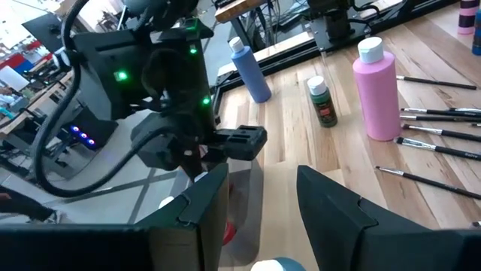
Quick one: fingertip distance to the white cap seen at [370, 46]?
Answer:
Roughly 276 mm.
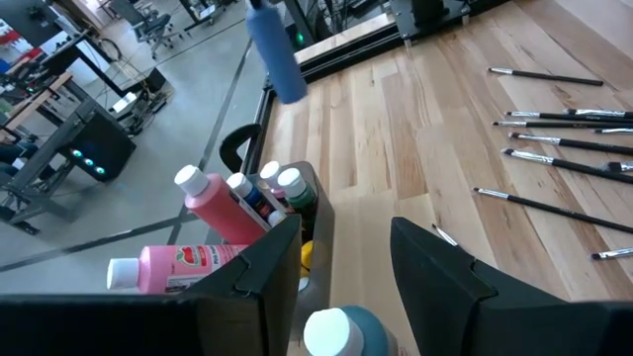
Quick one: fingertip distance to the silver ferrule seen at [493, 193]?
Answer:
Roughly 301 mm.
